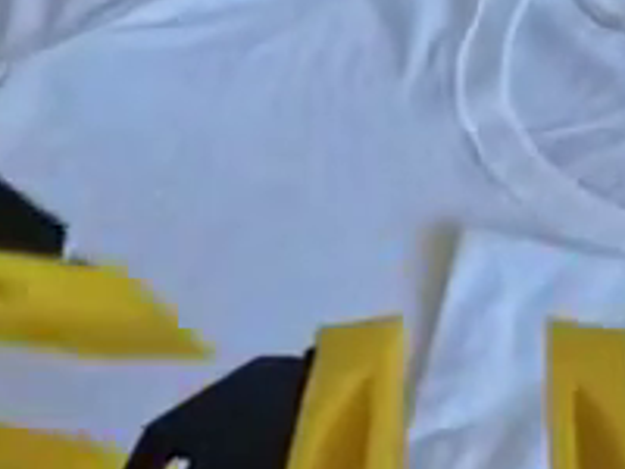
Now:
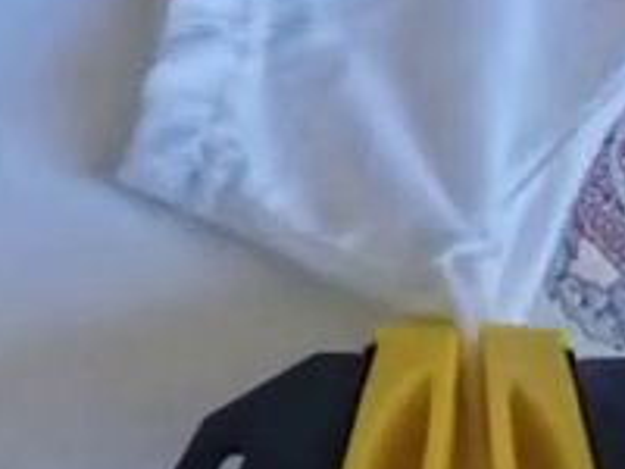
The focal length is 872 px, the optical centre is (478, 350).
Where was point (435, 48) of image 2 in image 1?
out of view
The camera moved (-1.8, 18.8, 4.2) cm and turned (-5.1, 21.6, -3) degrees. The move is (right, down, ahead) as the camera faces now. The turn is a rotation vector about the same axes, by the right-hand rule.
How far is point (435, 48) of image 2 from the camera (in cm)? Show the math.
In image 1: out of view, so can't triangulate
Depth ≈ 23.8 cm
